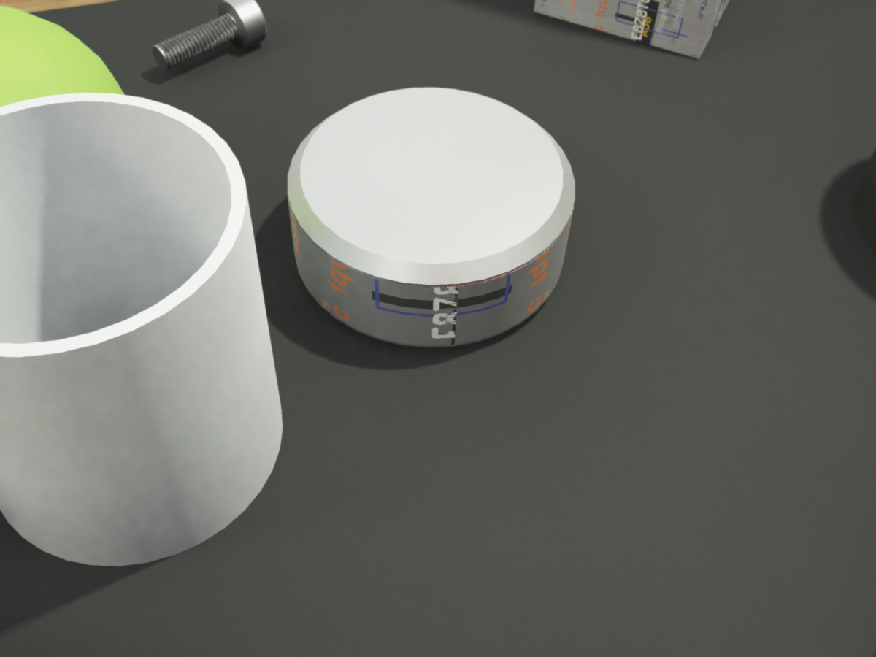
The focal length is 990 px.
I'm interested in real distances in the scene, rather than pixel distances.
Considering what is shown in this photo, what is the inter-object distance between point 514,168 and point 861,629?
15.3cm

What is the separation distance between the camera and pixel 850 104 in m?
0.371

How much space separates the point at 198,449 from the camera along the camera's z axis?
8.72 inches

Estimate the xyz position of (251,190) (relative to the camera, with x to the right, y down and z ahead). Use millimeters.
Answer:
(-63, -46, 331)

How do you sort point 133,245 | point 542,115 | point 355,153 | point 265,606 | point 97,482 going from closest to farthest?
point 97,482 < point 265,606 < point 133,245 < point 355,153 < point 542,115

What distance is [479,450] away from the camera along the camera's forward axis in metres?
0.268

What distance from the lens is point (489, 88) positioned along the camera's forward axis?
0.371 metres

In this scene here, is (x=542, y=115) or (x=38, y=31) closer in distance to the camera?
(x=38, y=31)

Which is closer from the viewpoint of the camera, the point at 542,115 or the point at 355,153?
the point at 355,153

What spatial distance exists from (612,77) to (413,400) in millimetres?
170

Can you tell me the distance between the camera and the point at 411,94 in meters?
0.311

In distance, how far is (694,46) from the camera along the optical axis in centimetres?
38.3

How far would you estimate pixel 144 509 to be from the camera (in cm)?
22.7

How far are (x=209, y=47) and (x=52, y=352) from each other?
8.59 inches

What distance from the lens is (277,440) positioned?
10.31 inches

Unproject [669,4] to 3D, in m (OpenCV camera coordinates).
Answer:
(0.088, -0.124, 0.375)

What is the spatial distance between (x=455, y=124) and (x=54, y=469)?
6.18 inches
